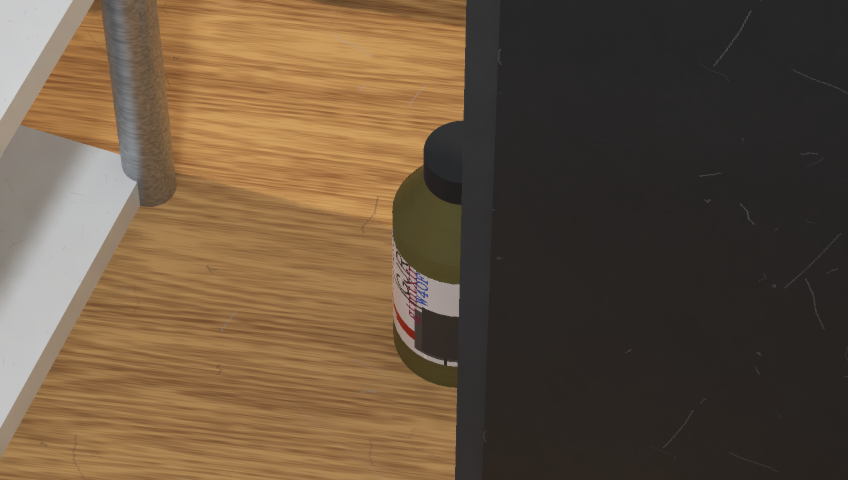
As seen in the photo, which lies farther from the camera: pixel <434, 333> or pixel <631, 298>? Pixel <434, 333>
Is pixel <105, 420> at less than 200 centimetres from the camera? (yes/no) Yes
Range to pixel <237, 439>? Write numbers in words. One hundred nine centimetres
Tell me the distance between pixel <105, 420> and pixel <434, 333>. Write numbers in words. Fourteen centimetres
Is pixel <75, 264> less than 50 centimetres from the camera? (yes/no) No
